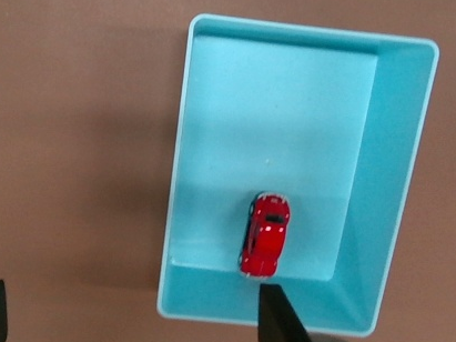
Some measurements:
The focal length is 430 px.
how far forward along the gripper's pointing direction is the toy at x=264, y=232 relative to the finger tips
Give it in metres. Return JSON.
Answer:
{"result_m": 0.324}
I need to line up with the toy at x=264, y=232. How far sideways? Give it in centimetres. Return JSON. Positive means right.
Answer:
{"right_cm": 13.0}
